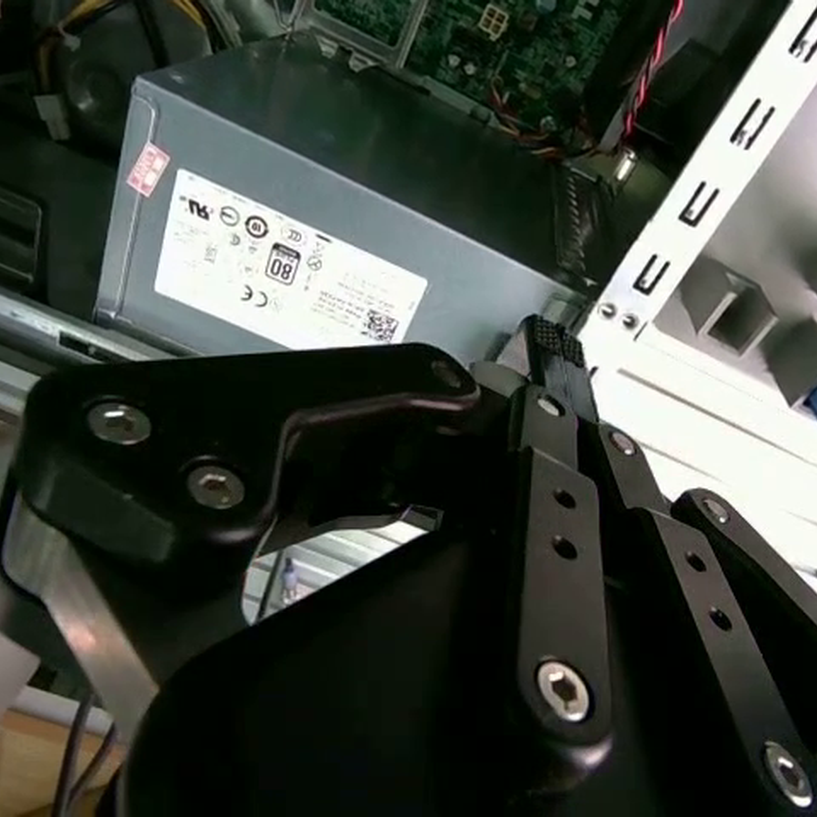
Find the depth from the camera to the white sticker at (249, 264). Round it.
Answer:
8 in
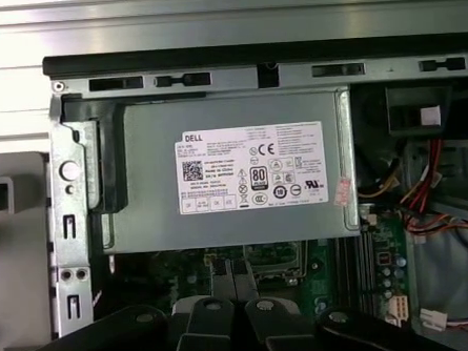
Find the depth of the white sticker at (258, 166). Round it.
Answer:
9 in
